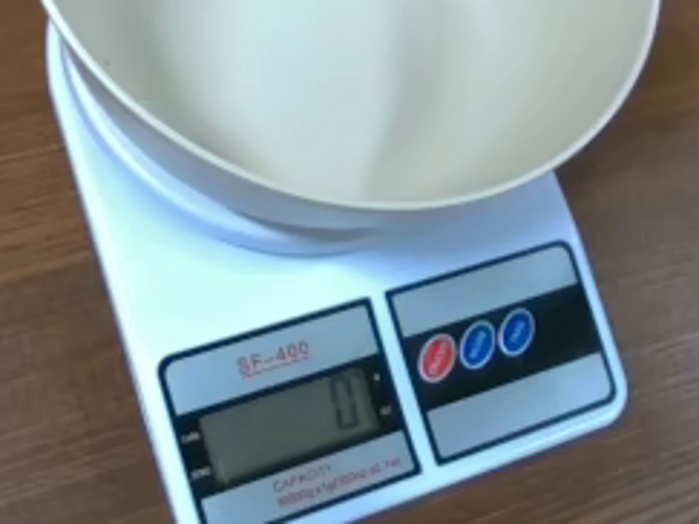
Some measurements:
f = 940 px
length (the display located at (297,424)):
0.049 m
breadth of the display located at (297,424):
0.020 m
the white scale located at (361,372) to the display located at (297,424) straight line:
0.025 m
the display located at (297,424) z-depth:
0.274 m
